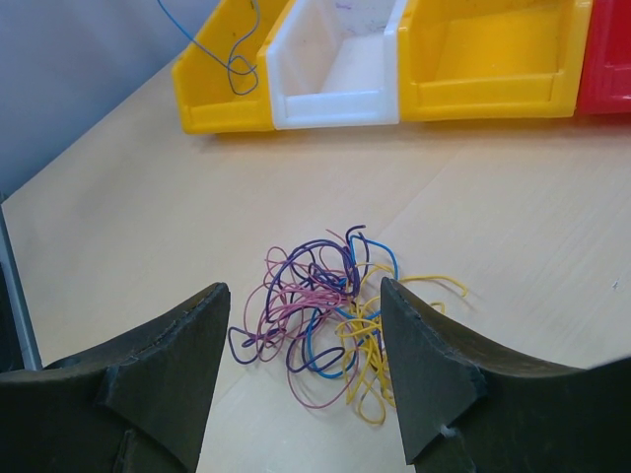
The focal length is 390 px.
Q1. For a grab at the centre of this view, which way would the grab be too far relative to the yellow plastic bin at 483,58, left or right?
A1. Left

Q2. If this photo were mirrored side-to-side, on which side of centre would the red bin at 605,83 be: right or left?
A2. Left

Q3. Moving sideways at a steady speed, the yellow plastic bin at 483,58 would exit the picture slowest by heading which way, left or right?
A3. Left

